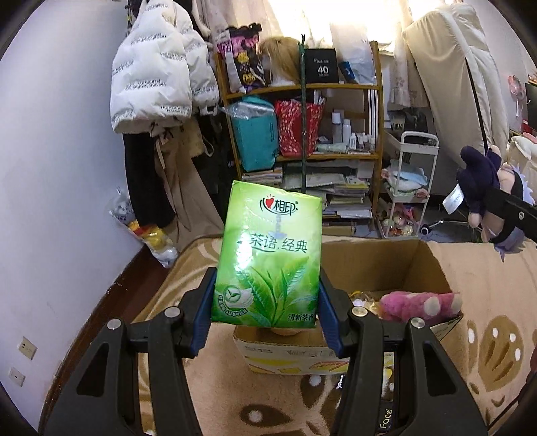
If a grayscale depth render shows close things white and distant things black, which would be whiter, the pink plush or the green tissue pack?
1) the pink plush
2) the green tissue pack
2

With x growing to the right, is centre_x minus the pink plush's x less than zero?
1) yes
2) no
1

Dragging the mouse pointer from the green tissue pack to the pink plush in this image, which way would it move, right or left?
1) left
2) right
2

